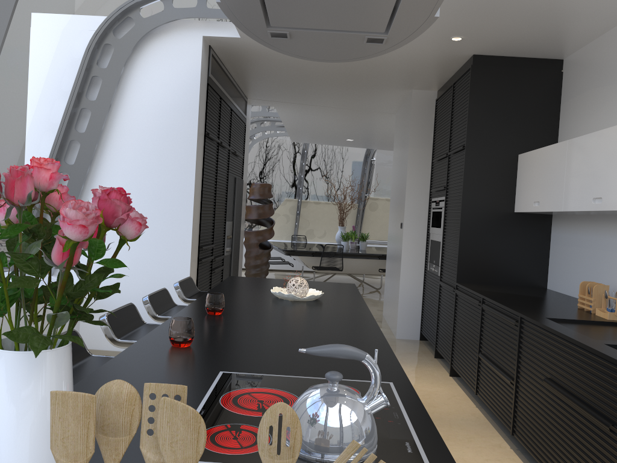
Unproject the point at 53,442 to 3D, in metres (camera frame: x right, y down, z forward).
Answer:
(-0.31, 0.26, 0.66)

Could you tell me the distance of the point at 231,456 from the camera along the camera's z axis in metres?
1.14

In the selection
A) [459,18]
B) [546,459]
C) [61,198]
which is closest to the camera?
[61,198]

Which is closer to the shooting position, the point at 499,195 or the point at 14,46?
the point at 14,46

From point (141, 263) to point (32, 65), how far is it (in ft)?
5.94

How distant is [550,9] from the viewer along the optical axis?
3691mm

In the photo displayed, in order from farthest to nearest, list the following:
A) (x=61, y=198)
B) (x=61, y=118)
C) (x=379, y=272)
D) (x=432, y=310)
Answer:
(x=379, y=272) > (x=432, y=310) > (x=61, y=118) > (x=61, y=198)

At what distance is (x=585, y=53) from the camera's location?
4351mm

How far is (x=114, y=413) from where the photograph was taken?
0.69 m

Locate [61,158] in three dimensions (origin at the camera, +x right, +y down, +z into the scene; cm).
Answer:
(-217, -64, 469)

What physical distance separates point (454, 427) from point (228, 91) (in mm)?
4915

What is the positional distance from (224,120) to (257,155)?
6.60 m

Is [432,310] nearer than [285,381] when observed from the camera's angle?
No

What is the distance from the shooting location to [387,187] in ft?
43.6

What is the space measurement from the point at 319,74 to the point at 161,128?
190 centimetres

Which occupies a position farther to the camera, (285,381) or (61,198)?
(285,381)

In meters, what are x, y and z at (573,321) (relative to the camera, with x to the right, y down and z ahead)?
(1.58, 0.54, 3.20)

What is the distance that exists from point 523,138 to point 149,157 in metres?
3.33

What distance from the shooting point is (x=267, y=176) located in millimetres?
12625

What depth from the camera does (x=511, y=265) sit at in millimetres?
4805

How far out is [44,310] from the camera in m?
0.95

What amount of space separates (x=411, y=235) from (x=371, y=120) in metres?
2.73

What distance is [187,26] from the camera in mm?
4706
